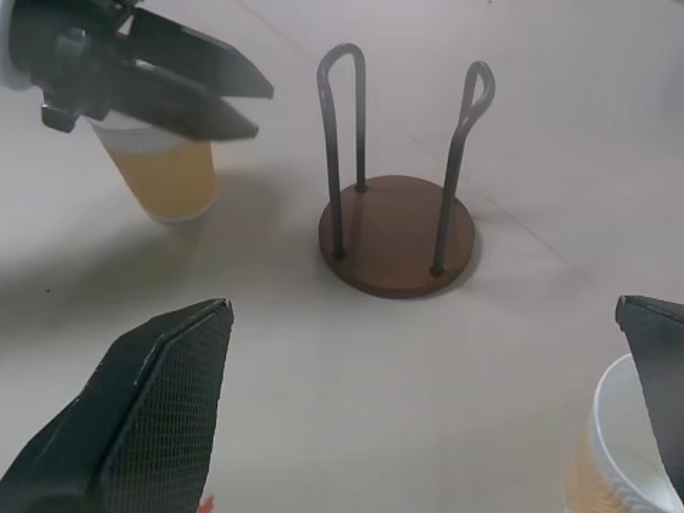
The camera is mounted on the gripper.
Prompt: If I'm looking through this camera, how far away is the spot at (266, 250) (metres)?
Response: 0.378

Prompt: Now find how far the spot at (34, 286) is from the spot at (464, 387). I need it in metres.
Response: 0.276

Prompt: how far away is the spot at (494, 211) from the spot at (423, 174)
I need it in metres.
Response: 0.062

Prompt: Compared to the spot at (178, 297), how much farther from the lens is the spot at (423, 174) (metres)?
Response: 0.068

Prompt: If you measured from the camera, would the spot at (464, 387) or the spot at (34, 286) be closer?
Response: spot at (464, 387)

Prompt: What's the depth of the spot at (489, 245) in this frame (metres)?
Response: 0.378

